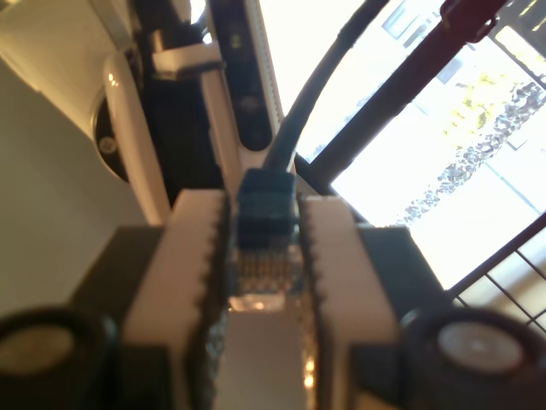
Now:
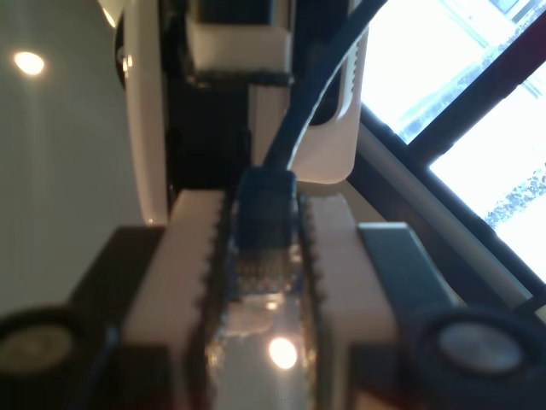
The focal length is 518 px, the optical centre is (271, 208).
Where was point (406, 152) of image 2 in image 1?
[310, 170]
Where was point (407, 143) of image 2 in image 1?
[309, 162]
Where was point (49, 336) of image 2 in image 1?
on the gripper
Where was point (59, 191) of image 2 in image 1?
out of view
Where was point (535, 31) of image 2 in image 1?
[420, 56]
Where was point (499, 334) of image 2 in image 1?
on the gripper
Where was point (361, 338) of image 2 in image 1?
on the gripper
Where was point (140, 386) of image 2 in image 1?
on the gripper
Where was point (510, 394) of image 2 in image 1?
on the gripper
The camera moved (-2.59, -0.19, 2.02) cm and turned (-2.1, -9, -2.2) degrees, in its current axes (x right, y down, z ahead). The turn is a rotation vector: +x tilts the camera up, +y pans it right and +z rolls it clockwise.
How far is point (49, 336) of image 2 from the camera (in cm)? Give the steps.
Same point in image 1: it moves with the camera, so can't triangulate
Estimated depth ≈ 6.9 cm
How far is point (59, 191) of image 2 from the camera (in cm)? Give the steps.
Same point in image 1: out of view, so can't triangulate
Estimated depth ≈ 167.3 cm
